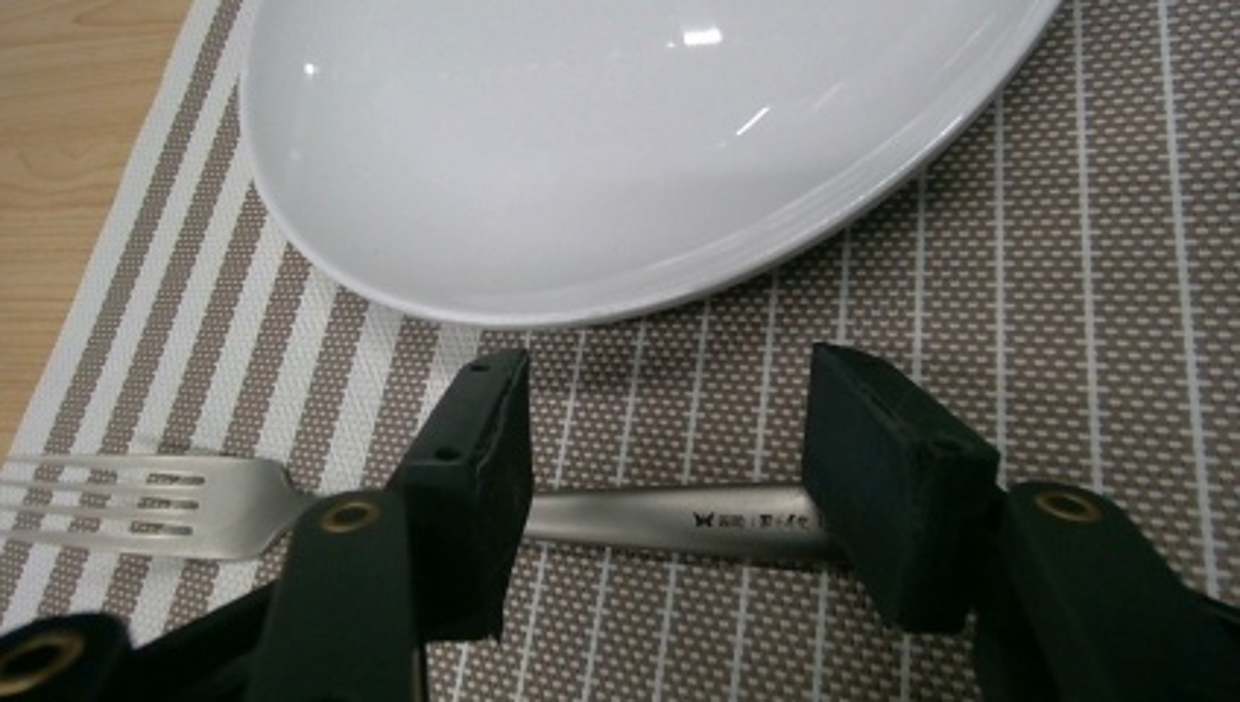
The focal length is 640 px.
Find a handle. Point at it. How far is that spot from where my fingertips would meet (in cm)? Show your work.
Where the fingertips would meet: at (669, 387), depth ≈ 11.2 cm
Handle: at (688, 525), depth ≈ 10.8 cm
Forward = object depth − fingertip depth = 10.8 − 11.2 = -0.4 cm
Right of the fingertips ≈ 0.3 cm
Down from the fingertips ≈ 2.3 cm
Distance = √(forward² + right² + down²) = √((-0.4)² + 0.3² + 2.3²) = 2.4 cm
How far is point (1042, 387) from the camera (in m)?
0.10
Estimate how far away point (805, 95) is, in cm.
13.0
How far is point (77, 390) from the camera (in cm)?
18.3
